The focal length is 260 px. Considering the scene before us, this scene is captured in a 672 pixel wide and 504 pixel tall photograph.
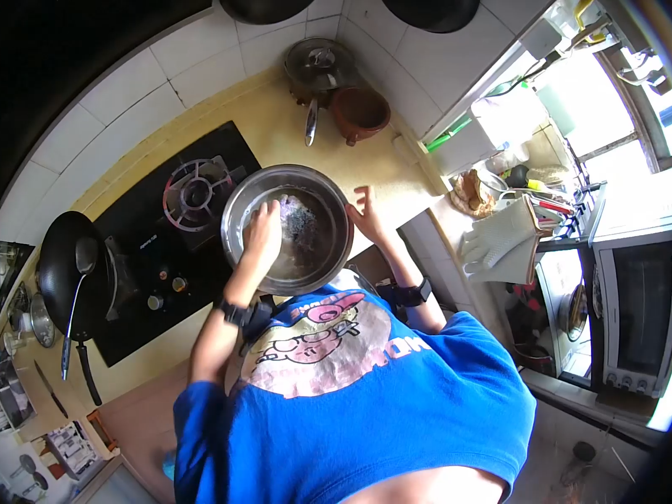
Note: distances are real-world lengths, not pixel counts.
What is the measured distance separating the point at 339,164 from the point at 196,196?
383 millimetres

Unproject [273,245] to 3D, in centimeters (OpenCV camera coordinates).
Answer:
(-10.7, -1.1, 43.3)

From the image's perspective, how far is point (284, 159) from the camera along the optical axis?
0.647 meters

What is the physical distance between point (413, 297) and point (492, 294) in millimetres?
545

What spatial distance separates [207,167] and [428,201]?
0.625 meters

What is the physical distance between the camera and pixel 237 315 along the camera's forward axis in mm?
368

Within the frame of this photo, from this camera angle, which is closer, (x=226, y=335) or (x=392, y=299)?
(x=226, y=335)

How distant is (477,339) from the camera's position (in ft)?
0.866

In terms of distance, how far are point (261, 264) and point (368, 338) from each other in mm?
216

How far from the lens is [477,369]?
227 millimetres

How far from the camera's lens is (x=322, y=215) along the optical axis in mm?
598

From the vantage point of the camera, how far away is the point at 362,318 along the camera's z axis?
33.8cm

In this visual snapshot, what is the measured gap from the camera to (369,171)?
2.280 feet

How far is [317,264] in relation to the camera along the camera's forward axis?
597 millimetres

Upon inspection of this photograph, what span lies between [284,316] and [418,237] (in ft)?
2.367

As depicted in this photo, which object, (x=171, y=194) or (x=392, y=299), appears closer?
(x=392, y=299)

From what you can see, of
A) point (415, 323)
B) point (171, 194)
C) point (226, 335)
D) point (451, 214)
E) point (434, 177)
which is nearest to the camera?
point (226, 335)

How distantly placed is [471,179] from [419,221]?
0.250 meters

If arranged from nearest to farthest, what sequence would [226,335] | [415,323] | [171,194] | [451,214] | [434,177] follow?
[226,335], [415,323], [171,194], [434,177], [451,214]

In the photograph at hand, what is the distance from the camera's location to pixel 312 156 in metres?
0.666

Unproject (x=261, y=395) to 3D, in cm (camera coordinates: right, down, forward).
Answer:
(-7.2, 14.4, 22.2)

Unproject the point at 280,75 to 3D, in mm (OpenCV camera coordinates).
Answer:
(-157, -538, 637)

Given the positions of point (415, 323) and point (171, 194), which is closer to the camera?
point (415, 323)
